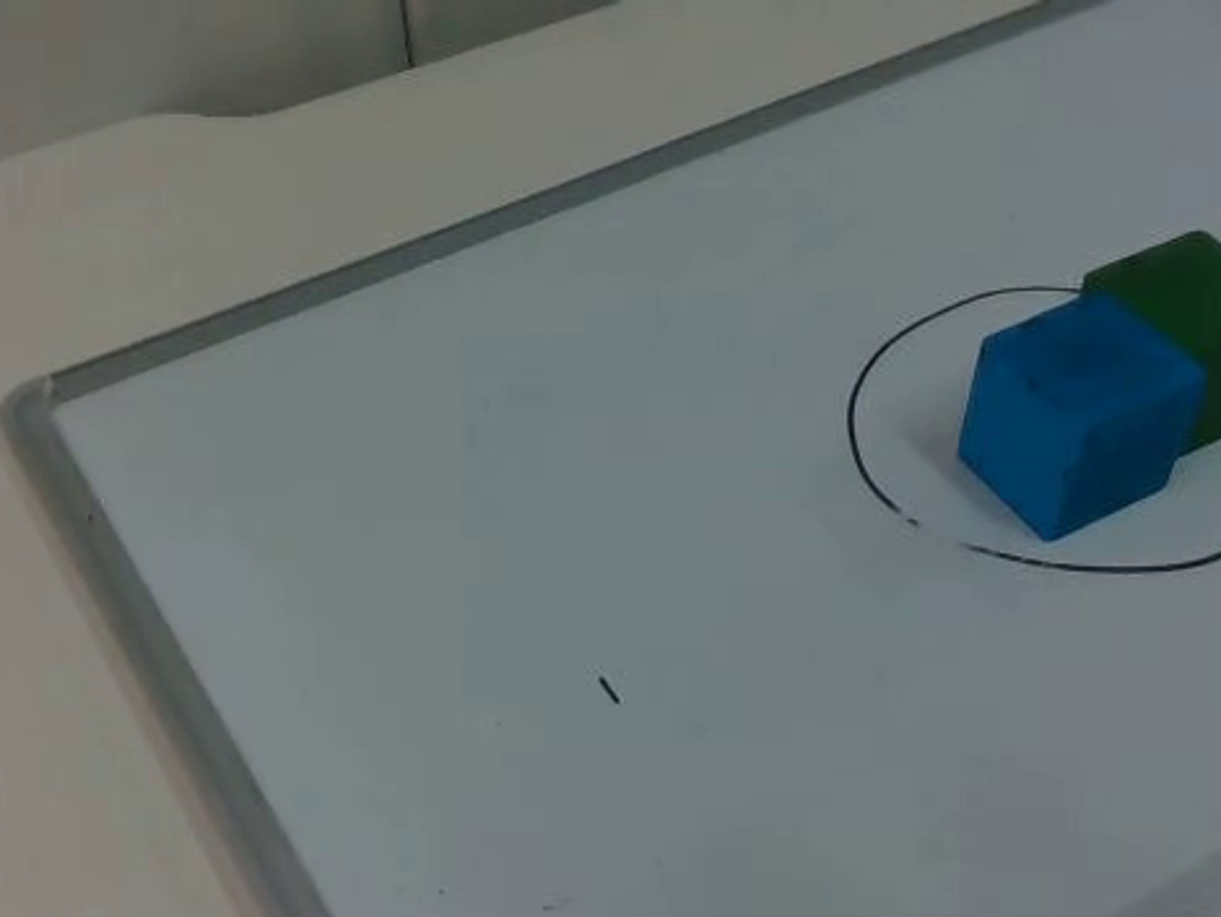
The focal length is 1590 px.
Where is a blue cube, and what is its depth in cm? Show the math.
Location: (1082, 409)
Edge pixels: (997, 332), (1160, 489)
Apparent size = √((1160 − 997)² + (489 − 332)²) = 226 px
Actual size ≈ 7.5 cm
Distance = focal length × actual size / apparent size = 1590 × 7.5 / 226 = 52.8 cm
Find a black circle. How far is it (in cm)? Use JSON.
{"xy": [991, 552], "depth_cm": 51.5}
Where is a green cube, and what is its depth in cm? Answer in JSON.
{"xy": [1193, 287], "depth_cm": 51.4}
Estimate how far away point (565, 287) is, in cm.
62.0
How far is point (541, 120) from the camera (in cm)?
70.1
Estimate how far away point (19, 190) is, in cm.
68.6
